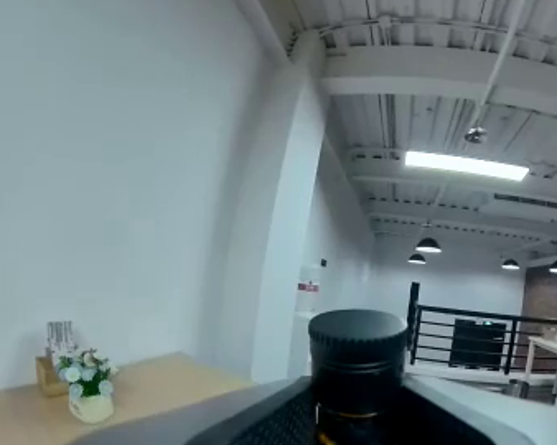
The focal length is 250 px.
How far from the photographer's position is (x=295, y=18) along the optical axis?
1.58 metres

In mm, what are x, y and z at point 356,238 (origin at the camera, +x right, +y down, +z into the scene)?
(1307, 256, 4033)

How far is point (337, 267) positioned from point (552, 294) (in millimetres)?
4607

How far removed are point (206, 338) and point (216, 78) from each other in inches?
51.76

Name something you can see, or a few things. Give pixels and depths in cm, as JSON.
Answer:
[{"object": "black cap", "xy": [358, 346], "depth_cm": 7.7}]

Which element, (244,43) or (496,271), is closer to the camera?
(244,43)

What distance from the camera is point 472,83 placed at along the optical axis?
1221mm

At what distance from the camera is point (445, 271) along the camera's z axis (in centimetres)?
375.2

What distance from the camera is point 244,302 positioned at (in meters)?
1.31

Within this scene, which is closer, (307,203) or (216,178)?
(216,178)

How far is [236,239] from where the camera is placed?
1420 millimetres

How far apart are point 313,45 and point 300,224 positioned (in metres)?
1.27

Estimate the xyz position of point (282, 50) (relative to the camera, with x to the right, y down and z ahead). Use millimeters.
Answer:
(-22, -1112, 1484)

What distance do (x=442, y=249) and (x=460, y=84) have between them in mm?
3489

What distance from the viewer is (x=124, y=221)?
880 millimetres

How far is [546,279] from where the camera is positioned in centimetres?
302.0

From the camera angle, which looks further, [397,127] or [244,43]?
[397,127]

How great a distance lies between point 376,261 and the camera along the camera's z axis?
13.757 feet
